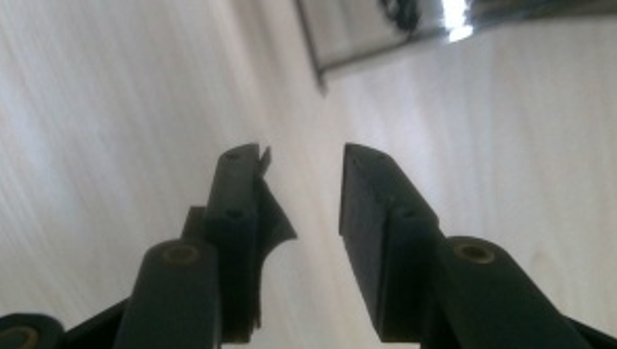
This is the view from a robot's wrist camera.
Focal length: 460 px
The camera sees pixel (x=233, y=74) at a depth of 0.173 metres.
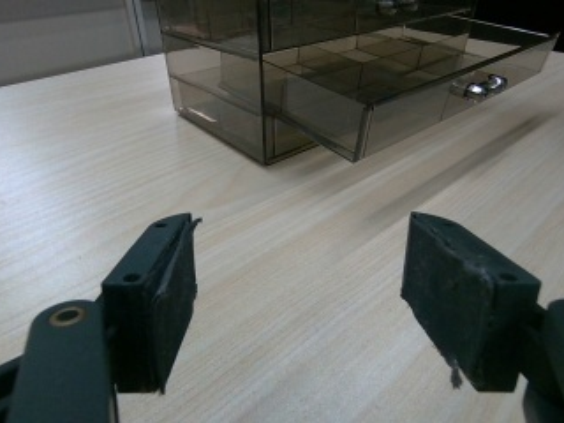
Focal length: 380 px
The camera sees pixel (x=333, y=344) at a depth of 0.157 metres.
